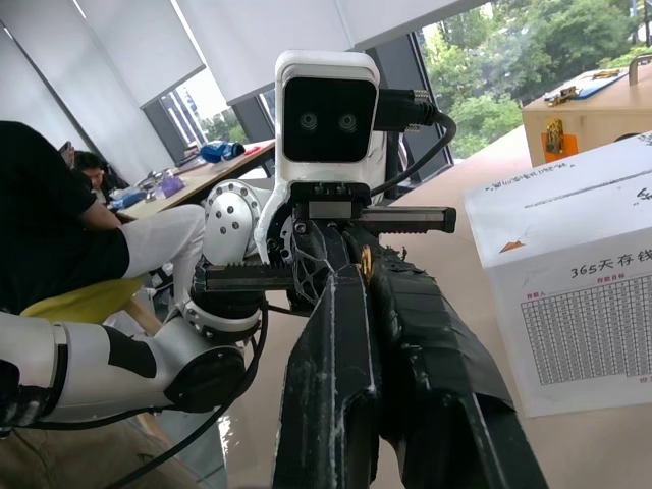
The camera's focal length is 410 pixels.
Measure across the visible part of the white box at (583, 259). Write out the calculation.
Actual size ≈ 17.2 cm
Opposite edges: (556, 161), (623, 404)
Size in pixels = sqrt((623 - 556)^2 + (404 - 161)^2) = 252 px
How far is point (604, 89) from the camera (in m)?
0.420
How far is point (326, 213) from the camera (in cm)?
17.1
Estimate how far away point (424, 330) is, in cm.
6.5
